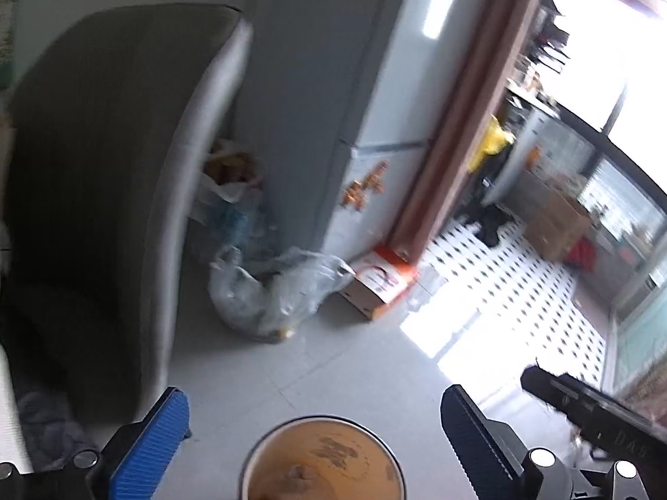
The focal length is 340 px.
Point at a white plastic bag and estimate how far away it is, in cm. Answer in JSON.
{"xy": [268, 311], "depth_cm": 94.4}
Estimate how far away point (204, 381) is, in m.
0.890
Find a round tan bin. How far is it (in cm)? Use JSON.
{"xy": [363, 474], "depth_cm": 52.3}
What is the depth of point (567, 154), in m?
1.936
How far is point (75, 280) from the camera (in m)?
0.468
